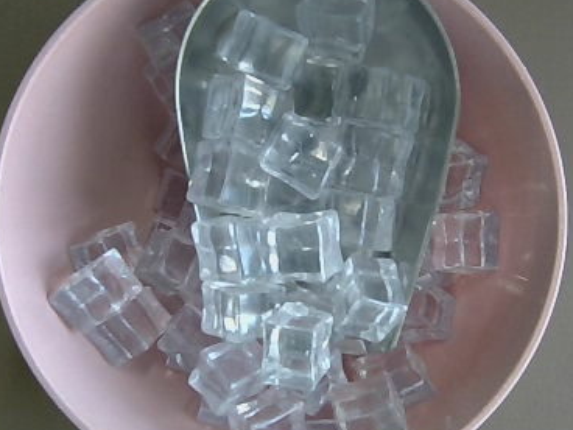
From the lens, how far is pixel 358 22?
10.01 inches

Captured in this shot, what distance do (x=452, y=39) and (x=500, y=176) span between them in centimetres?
5.9

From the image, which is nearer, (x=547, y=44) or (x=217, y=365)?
(x=217, y=365)

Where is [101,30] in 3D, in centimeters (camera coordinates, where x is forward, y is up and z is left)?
(26.5, 6.6, 6.6)

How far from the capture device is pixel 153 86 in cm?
30.7

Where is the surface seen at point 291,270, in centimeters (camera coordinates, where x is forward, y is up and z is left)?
(25.5, -2.0, -0.2)

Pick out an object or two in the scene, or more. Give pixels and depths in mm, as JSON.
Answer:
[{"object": "metal scoop", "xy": [416, 45], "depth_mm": 254}]

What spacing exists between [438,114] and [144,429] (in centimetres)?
15.8

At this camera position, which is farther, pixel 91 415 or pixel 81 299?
pixel 81 299

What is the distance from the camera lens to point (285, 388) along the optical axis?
0.864 feet

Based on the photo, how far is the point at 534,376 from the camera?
342mm

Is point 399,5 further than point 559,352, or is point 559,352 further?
point 559,352

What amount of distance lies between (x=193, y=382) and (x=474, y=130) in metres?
0.15

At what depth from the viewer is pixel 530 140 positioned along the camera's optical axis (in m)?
0.26

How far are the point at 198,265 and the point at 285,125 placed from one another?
68 millimetres

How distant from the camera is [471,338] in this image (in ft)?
0.93

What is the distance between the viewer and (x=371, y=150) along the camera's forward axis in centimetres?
25.7

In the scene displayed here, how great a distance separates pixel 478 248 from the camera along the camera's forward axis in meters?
0.29
